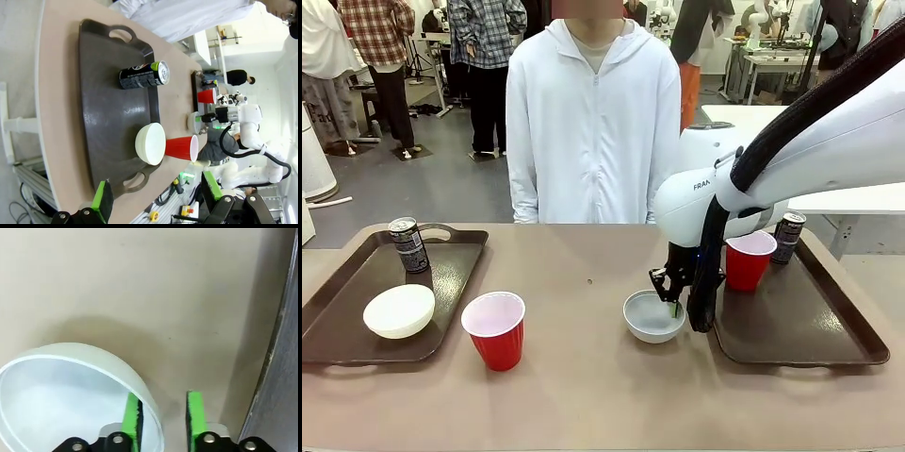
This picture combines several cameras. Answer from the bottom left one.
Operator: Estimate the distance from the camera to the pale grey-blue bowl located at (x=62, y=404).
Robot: about 0.201 meters
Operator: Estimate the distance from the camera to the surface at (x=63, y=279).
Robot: about 0.158 meters
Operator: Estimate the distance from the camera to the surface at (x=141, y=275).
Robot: about 0.153 meters
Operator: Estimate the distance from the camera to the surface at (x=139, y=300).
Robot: about 0.160 meters
